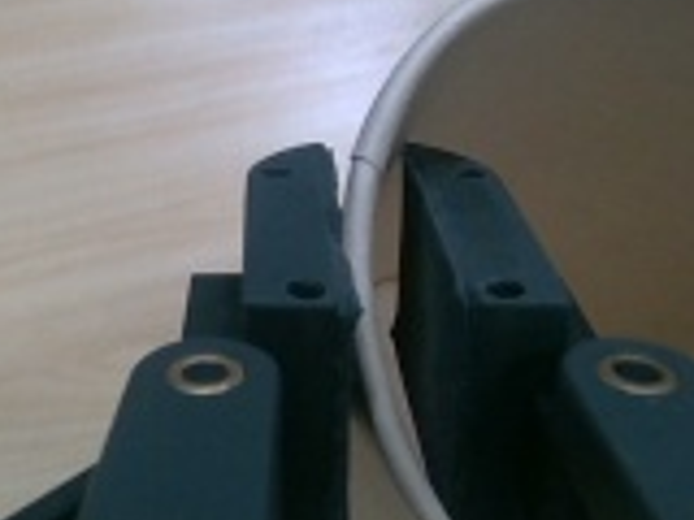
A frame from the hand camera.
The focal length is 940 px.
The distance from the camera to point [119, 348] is 30.0 centimetres.
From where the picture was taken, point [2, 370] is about 28.7 centimetres away.
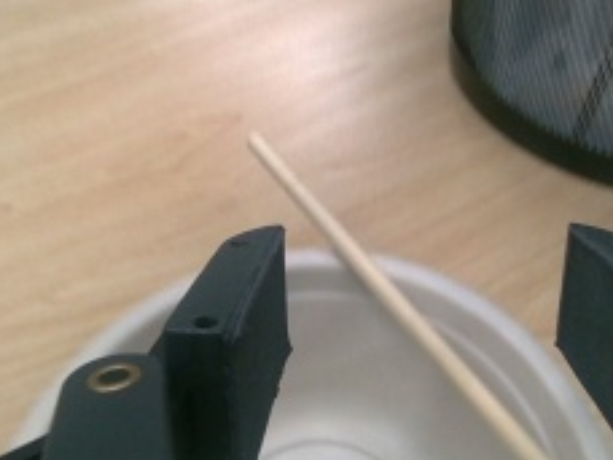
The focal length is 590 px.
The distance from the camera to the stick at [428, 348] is 15.3 centimetres.
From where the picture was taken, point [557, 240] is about 21.7 centimetres away.
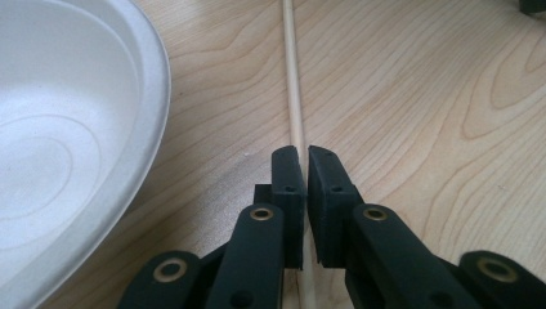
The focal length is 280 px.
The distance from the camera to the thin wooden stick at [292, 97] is 13.4 centimetres.
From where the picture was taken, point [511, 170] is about 12.6 centimetres away.
